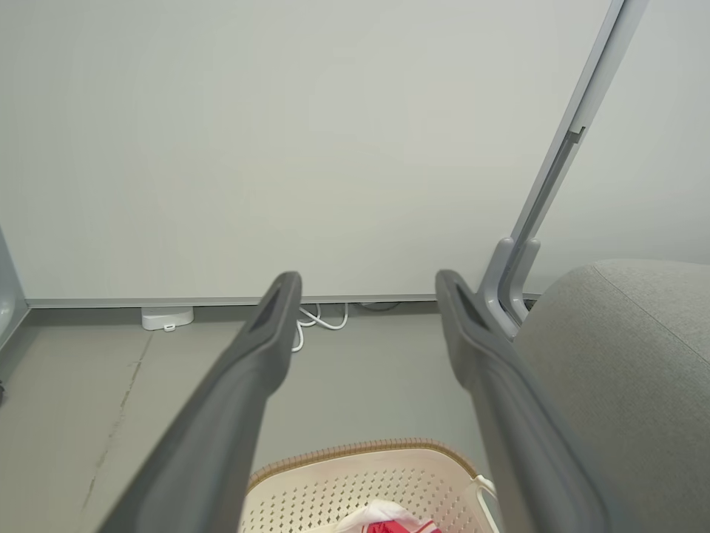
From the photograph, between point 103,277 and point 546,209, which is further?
point 546,209

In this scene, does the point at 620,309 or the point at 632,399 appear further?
the point at 620,309

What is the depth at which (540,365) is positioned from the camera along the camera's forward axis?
577mm

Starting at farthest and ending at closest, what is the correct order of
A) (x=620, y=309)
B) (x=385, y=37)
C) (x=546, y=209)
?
(x=546, y=209)
(x=385, y=37)
(x=620, y=309)

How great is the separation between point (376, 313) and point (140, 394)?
0.492 meters

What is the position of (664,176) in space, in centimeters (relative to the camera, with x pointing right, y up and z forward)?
(73.0, 21.2, 77.4)

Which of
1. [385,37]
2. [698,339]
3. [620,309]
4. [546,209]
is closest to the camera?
[698,339]

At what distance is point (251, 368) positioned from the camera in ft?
0.246

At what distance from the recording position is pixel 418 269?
0.788 meters

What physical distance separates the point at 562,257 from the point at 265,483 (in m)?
0.826

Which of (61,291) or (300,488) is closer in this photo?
(300,488)

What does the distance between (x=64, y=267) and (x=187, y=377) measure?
0.900 feet

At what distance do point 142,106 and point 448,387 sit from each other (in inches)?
27.76

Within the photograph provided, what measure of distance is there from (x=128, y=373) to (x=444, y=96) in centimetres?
71.7

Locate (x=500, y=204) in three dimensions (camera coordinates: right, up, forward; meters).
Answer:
(0.309, 0.131, 0.736)

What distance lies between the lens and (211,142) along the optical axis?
0.556 meters

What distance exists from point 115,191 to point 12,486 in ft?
1.372

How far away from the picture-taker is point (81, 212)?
57.4 cm

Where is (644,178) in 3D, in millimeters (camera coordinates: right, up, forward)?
(671, 205, 767)

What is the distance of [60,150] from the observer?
520 mm

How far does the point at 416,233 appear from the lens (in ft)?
2.405

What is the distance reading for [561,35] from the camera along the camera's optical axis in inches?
22.23

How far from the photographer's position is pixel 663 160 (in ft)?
2.448
